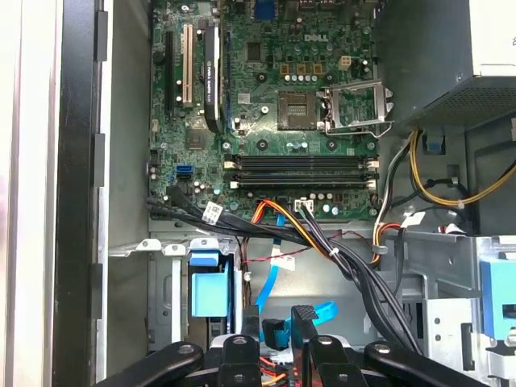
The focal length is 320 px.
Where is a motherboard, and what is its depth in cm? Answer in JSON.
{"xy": [264, 104], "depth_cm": 34.7}
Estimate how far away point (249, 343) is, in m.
0.11
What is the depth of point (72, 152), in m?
0.18
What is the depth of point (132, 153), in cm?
28.5
